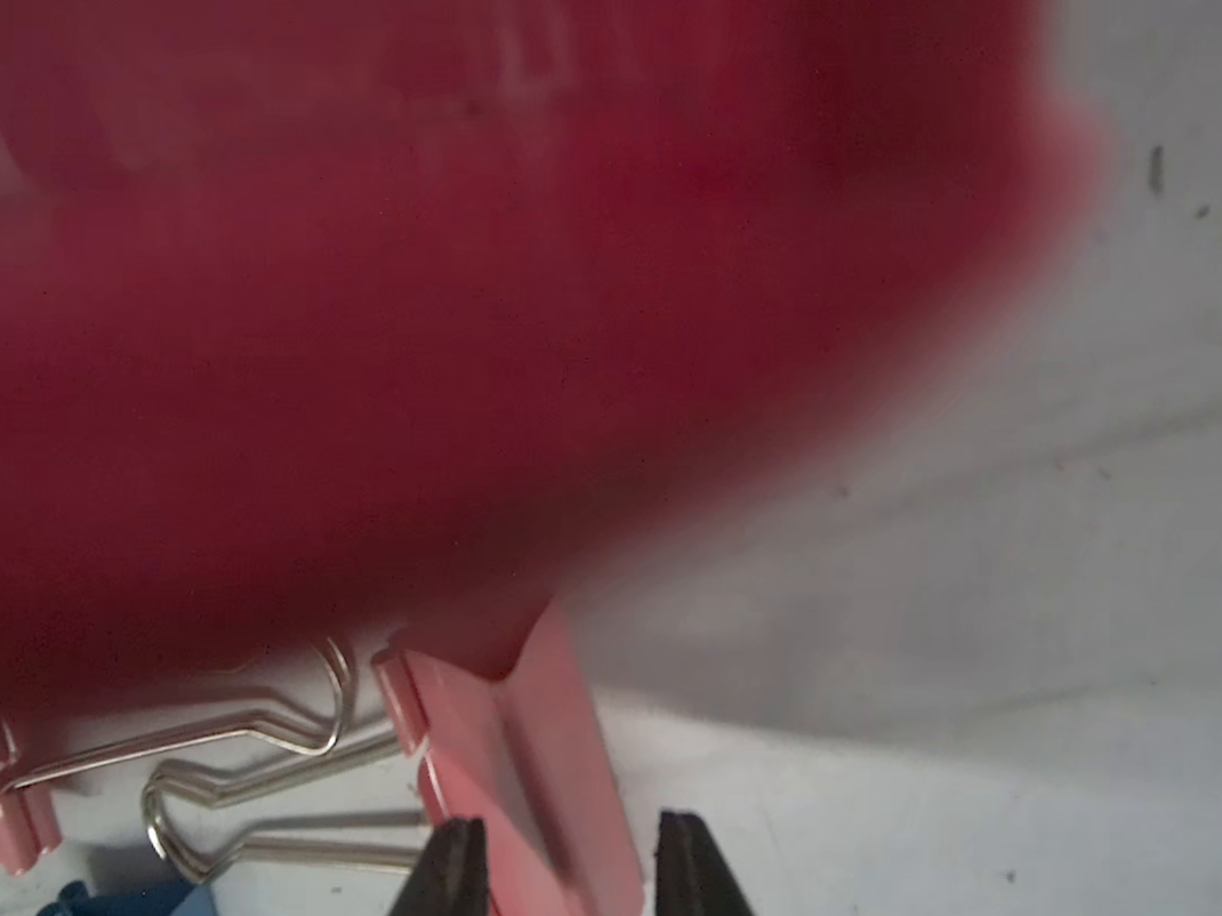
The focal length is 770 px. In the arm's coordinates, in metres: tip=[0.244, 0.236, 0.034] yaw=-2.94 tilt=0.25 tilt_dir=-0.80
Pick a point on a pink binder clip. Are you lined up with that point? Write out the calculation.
Pink binder clip: at (522, 755)
Where the gripper would land: (592, 780)
Offset right in the picture ≈ -0.009 m
Offset up in the picture ≈ 0.005 m
Picture right, in the arm's axes = (cos(yaw), sin(yaw)) = (cos(-2.94), sin(-2.94)) = (-0.980, -0.200)
Picture up, in the arm's axes = (-sin(yaw), cos(yaw)) = (0.200, -0.980)
Move = offset right × picture right + offset up × picture up = -0.009 × (-0.980, -0.200) + 0.005 × (0.200, -0.980) = (0.010, -0.003) m
Goal = tip + move = (0.244, 0.236) + (0.010, -0.003) = (0.254, 0.233) m
Distance to move = √(0.010² + (-0.003)²) = 0.010 m
Lined up (within 0.02 m)? 0.010 < 0.02, so yes
